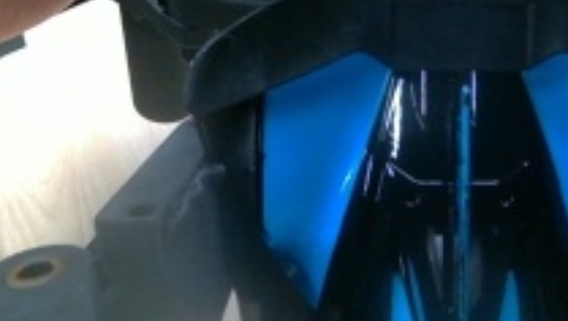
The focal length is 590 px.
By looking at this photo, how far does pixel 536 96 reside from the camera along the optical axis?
0.070 meters

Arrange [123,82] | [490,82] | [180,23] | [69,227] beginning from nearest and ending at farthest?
[490,82], [180,23], [69,227], [123,82]

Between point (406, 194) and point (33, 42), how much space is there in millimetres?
462

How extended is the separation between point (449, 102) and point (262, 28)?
26 millimetres

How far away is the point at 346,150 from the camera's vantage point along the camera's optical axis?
0.249ft

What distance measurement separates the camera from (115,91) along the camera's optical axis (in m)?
0.398

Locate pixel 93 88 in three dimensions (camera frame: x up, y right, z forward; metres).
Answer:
(0.048, -0.121, 0.408)

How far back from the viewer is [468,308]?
0.082 metres

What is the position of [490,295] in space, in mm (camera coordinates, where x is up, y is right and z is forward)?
(-19, 29, 81)

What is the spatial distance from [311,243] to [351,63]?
24mm

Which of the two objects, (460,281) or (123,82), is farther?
(123,82)

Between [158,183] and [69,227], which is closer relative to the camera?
[158,183]

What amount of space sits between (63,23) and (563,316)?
486 millimetres

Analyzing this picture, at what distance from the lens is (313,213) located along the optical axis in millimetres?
79

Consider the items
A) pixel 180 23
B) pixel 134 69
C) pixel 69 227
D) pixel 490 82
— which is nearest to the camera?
pixel 490 82

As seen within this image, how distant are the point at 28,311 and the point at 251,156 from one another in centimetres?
2.9

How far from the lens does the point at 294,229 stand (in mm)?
80

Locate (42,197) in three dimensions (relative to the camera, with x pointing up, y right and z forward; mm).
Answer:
(-18, -124, 340)

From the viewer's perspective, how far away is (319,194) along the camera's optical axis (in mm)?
78

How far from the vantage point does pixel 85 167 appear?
0.348 metres

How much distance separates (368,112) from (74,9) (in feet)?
1.589

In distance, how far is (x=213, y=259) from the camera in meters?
0.081

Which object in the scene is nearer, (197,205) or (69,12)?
(197,205)
